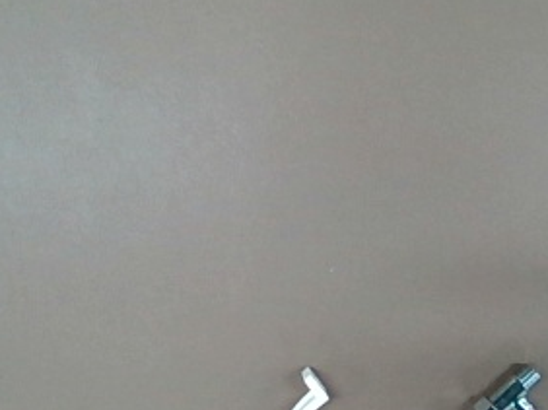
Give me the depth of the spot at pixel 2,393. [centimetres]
63.1 cm

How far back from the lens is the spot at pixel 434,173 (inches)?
24.0 in

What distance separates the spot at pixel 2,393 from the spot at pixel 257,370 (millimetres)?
210 mm

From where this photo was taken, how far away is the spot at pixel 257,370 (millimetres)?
619 mm

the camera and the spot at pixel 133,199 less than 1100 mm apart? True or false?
true

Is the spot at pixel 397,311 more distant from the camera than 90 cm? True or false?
false

